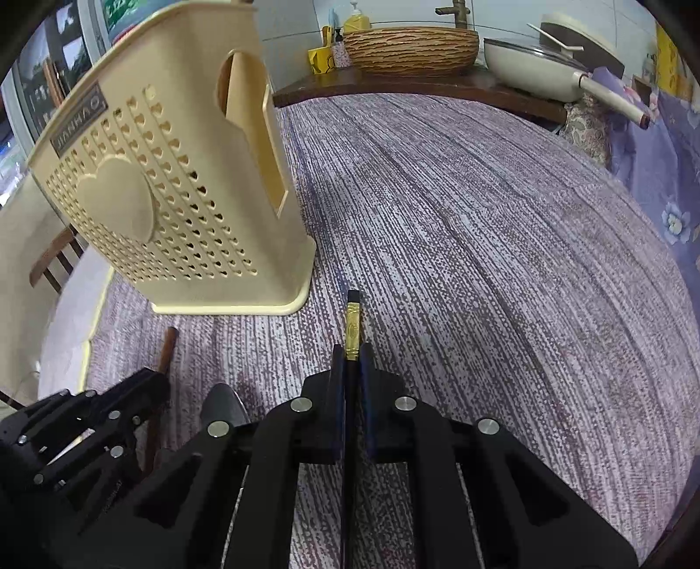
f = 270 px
the surface at (x=365, y=103) z distance from camera ... 0.374 meters
the surface at (x=239, y=286) camera range ... 0.135 meters
farther one between the surface at (x=136, y=162) and the surface at (x=477, y=79) ... the surface at (x=477, y=79)
